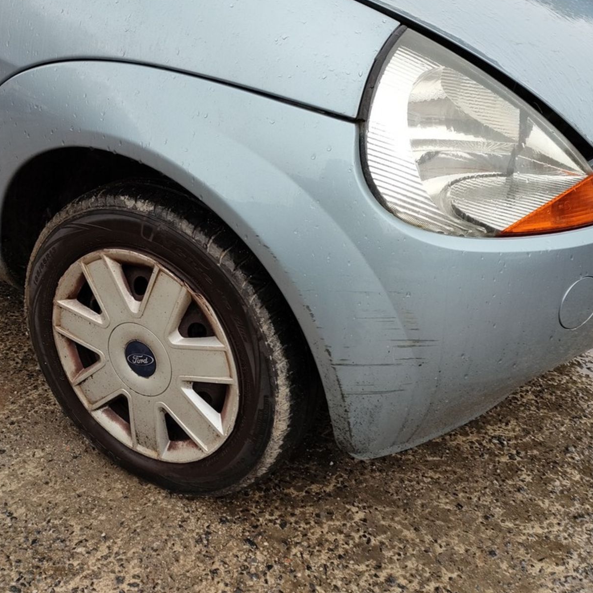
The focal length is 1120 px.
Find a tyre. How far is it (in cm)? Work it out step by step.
Location: (168, 339)
Endpoints: (68, 205), (267, 470)
Apparent span = √((267 - 68)² + (470 - 205)²) = 331 px
True span ≈ 53.4 cm
Depth = focal length · true span / apparent span = 1120 · 53.4 / 331 = 180.7 cm
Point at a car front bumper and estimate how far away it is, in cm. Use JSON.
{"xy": [486, 305], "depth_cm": 159.3}
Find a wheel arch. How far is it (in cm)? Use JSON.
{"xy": [166, 152], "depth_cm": 163.3}
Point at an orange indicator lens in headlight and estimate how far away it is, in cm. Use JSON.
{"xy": [570, 210], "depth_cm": 162.6}
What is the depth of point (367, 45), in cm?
161.3
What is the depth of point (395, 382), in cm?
164.8
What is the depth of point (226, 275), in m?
1.661
